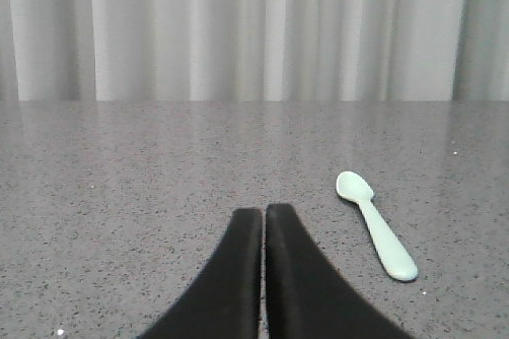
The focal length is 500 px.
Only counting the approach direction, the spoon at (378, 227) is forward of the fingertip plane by 23.3 centimeters.
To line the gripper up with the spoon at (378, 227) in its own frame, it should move 9.6 centimeters to the right and 15.8 centimeters down.
